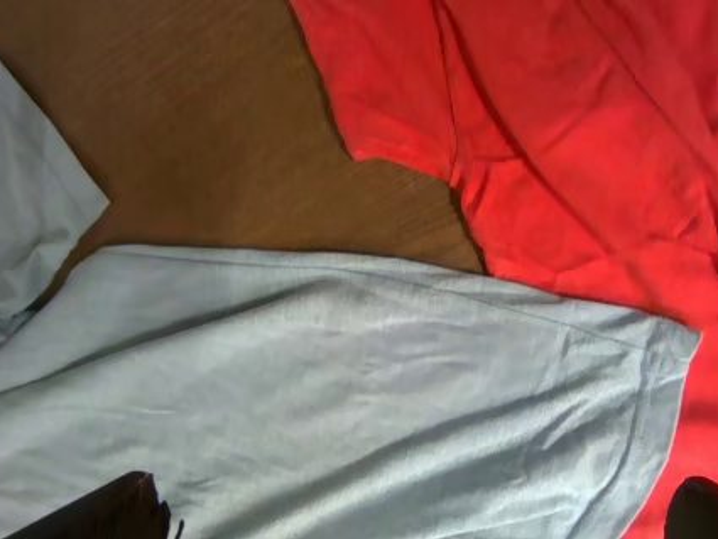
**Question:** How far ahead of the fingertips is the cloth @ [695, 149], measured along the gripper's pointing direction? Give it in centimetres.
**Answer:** I'd say 22.2cm.

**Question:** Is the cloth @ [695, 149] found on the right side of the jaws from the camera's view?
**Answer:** Yep

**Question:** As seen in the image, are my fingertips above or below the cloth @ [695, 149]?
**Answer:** The fingertips appear below the cloth @ [695, 149] in the image.

